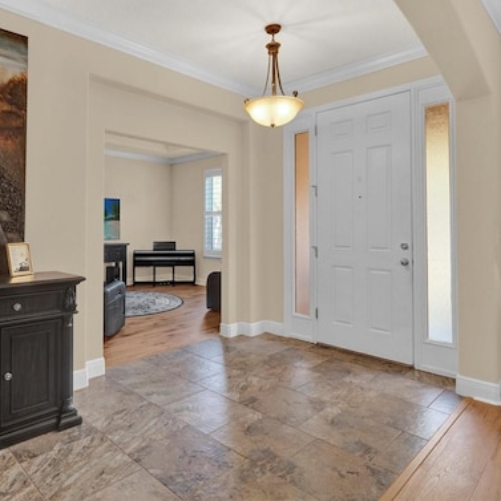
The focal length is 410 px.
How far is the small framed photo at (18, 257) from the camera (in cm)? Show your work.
Opposite edges: (16, 242), (22, 276)
Real span ≈ 23.7 cm
Apparent span = sqrt((22 - 16)^2 + (276 - 242)^2) = 35 px
Distance = focal length * real span / apparent span = 410 * 23.7 / 35 = 277.6 cm
